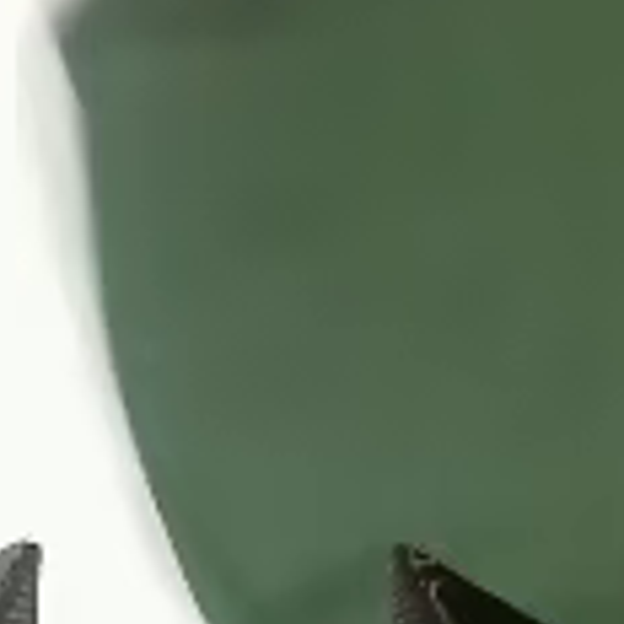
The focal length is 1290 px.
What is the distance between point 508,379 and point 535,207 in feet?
0.141

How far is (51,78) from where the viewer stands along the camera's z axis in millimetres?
238

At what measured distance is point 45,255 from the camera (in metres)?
0.251

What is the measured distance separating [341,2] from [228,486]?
0.355 ft

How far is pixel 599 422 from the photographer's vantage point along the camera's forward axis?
0.327 meters

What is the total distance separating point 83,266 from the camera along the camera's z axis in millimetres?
255

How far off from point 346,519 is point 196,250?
83 millimetres

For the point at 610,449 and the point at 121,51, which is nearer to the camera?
the point at 121,51

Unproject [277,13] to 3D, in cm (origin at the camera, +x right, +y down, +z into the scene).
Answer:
(-0.7, -5.7, 25.2)

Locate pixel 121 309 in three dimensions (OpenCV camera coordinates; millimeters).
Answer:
(-39, -1, 262)

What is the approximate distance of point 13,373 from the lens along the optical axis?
259 mm

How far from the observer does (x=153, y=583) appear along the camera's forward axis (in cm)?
29.5

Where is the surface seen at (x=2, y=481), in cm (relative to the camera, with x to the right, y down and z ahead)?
(-6.5, 3.6, 26.8)

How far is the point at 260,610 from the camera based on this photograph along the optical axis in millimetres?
310

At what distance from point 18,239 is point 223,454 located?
70 mm

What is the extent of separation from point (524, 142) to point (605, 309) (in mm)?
51

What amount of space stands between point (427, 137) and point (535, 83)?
1.03 inches

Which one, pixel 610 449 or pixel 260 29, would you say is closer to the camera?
pixel 260 29

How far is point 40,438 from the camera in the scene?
0.267 metres

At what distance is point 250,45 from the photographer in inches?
9.94
